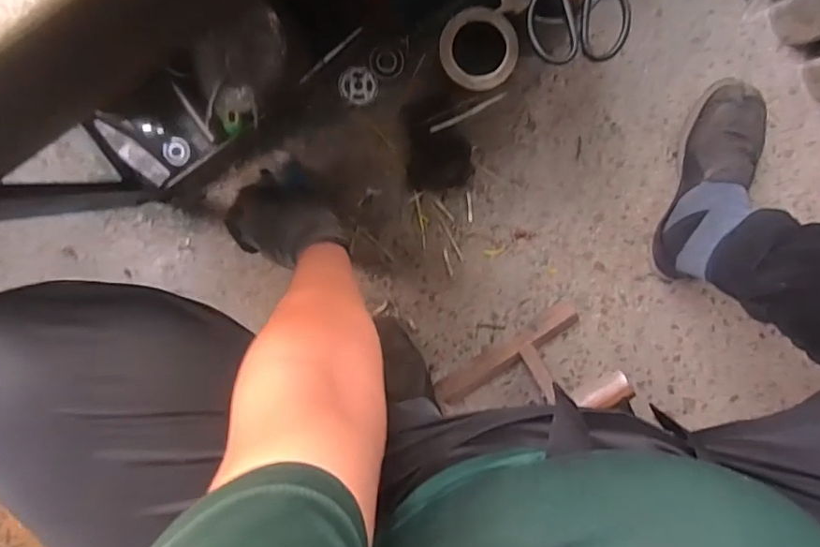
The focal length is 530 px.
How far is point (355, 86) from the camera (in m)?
0.721
